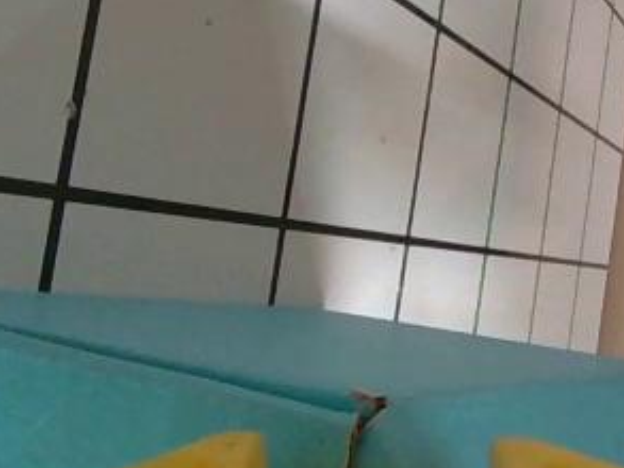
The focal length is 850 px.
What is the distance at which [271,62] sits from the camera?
11.09 inches

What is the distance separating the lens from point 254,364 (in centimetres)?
11.6

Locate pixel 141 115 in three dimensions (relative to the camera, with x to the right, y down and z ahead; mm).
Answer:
(-47, -33, 235)

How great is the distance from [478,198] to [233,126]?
214 millimetres

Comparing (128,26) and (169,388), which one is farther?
(128,26)

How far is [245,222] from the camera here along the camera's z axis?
28.2cm

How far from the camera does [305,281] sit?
0.317 metres

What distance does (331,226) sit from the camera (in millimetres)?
328

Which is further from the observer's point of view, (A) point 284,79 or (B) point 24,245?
(A) point 284,79

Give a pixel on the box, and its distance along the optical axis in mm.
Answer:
(109,375), 111 mm

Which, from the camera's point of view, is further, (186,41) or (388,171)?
(388,171)

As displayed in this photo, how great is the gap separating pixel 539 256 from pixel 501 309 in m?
0.072

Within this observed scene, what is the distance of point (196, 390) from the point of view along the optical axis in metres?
0.104

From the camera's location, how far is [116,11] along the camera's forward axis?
0.222 m

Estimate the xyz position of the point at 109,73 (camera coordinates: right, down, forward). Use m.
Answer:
(-0.053, -0.043, 0.223)

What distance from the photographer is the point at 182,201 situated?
25.4 centimetres

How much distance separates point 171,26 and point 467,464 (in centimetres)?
17.4

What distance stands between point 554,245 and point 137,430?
19.95 inches
